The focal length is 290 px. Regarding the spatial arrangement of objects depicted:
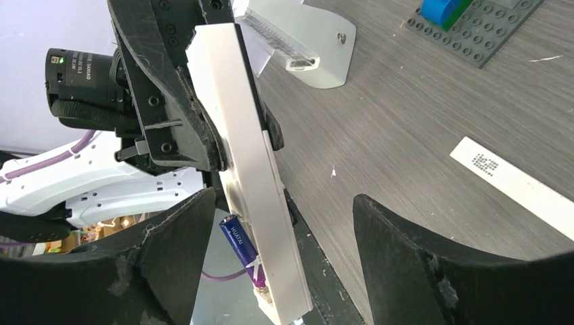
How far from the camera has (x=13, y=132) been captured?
0.593m

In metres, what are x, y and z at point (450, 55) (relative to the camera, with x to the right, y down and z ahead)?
(0.207, -0.138, 0.371)

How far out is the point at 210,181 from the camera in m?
0.486

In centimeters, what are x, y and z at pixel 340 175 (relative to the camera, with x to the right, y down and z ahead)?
(8.4, 2.0, 47.1)

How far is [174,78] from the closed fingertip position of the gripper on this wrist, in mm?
84

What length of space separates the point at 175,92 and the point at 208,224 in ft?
0.224

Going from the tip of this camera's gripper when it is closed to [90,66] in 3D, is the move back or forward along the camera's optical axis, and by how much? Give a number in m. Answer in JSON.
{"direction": "forward", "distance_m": 0.090}

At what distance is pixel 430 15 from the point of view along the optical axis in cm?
35.4

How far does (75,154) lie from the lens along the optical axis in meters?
0.338

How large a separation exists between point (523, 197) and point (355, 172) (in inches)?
8.24

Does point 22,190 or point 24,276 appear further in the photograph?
point 22,190

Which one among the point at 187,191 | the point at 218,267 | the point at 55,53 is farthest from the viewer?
the point at 218,267

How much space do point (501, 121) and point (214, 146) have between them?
33.3cm

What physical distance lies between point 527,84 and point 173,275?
0.383 m

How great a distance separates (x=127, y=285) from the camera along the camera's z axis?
0.228ft

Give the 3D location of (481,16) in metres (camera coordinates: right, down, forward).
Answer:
(0.228, -0.174, 0.342)

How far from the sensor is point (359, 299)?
41.9cm

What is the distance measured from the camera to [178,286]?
0.335 ft

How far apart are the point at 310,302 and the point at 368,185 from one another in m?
0.303

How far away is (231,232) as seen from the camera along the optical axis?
0.147 metres

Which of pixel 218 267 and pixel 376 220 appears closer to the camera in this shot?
pixel 376 220

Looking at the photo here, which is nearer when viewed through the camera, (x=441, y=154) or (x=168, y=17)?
(x=168, y=17)

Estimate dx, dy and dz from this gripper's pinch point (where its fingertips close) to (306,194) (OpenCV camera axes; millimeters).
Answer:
(34, 38, 372)

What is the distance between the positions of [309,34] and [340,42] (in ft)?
0.203

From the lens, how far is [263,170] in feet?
0.456

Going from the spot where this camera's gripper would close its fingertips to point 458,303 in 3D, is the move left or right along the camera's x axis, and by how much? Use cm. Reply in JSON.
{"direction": "right", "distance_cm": 3.8}

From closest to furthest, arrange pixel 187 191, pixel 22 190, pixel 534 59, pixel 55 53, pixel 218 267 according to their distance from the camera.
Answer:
pixel 55 53, pixel 534 59, pixel 22 190, pixel 187 191, pixel 218 267
